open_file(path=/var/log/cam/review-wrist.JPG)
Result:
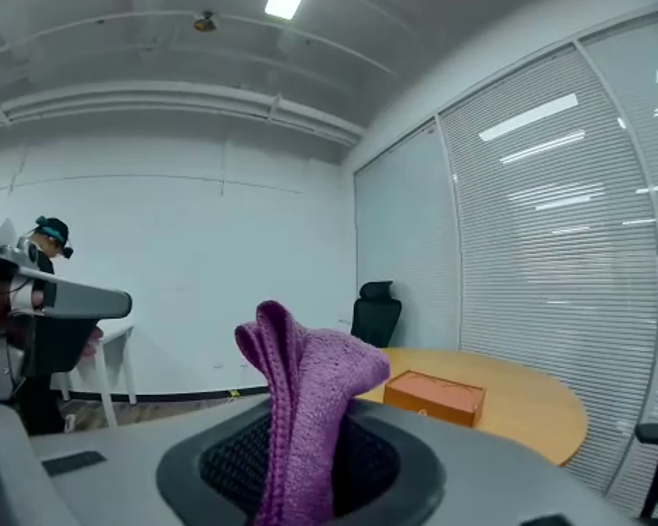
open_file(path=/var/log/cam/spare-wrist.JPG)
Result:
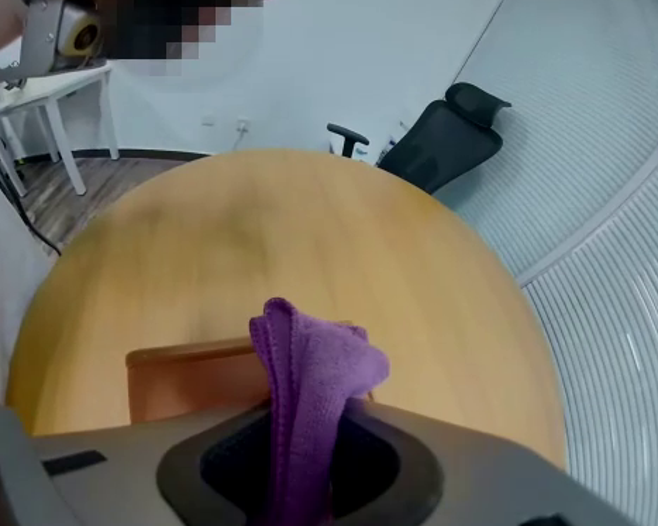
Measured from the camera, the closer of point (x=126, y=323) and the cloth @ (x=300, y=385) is the cloth @ (x=300, y=385).
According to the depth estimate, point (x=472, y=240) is 2 ft from the camera.
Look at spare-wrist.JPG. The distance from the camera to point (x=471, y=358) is 1 ft.
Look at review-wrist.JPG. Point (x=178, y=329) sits 5 ft from the camera.
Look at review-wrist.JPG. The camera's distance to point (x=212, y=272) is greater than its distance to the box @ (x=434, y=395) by 5 ft.
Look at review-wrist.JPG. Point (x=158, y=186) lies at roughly 5 ft from the camera.
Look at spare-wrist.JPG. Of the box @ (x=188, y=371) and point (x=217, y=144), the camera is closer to the box @ (x=188, y=371).
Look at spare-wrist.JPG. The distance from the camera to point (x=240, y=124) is 5 ft.
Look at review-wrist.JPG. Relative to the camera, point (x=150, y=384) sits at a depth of 5 ft.
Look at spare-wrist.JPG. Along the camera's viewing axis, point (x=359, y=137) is 4 ft out.
